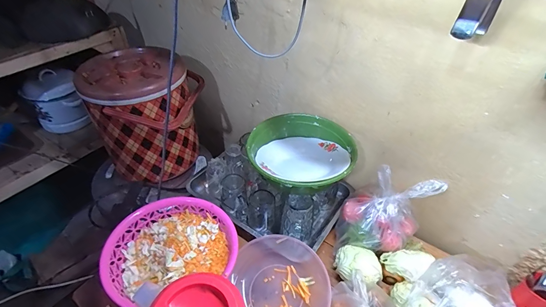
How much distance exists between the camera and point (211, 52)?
100.3 cm

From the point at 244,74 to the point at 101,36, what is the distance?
513 mm

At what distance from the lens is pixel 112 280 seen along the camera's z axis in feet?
1.912

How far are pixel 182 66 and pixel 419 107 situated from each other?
61.1 cm

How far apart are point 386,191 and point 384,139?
4.73 inches

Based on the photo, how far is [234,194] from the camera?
30.70 inches

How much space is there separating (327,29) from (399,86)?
0.650 ft

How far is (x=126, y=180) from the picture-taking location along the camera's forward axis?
954 millimetres

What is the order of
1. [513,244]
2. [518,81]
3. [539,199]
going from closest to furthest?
[518,81] < [539,199] < [513,244]

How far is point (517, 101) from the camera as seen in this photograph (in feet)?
1.675

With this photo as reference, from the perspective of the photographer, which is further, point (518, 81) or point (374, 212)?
point (374, 212)

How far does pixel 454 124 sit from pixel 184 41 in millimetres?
849

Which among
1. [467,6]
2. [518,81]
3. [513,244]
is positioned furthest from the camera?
[513,244]

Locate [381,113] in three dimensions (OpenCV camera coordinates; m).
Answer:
(0.246, -0.091, 0.689)

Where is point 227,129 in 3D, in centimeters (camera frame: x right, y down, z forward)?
(-16.7, -8.9, 112.0)

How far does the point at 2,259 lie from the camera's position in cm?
121.7

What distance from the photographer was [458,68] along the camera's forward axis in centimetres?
53.9

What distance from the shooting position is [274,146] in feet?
2.467

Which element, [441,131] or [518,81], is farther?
[441,131]

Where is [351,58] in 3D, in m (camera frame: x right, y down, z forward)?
(0.172, -0.207, 0.665)

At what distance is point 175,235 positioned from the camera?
66.3 centimetres

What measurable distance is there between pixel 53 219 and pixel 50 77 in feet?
2.736

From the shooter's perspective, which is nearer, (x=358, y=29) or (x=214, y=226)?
(x=358, y=29)
